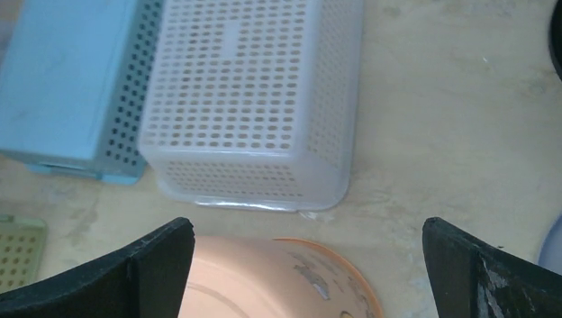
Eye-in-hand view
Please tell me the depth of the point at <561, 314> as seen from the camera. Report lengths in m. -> 0.062 m
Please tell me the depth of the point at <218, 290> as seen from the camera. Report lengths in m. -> 0.225 m
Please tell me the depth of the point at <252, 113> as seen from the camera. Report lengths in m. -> 0.419 m
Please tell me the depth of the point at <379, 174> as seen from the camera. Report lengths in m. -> 0.463 m
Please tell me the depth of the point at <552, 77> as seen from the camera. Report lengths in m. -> 0.434 m
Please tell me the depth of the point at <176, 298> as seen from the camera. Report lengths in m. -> 0.131 m
